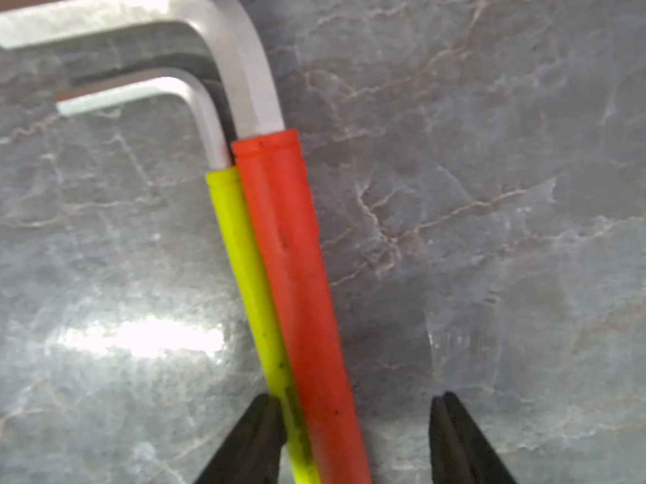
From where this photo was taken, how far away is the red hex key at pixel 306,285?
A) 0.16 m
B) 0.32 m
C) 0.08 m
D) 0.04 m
C) 0.08 m
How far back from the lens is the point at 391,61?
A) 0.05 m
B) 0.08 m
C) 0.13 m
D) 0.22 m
B) 0.08 m
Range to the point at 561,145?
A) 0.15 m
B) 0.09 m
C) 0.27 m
B) 0.09 m
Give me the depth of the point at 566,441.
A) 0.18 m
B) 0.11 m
B) 0.11 m
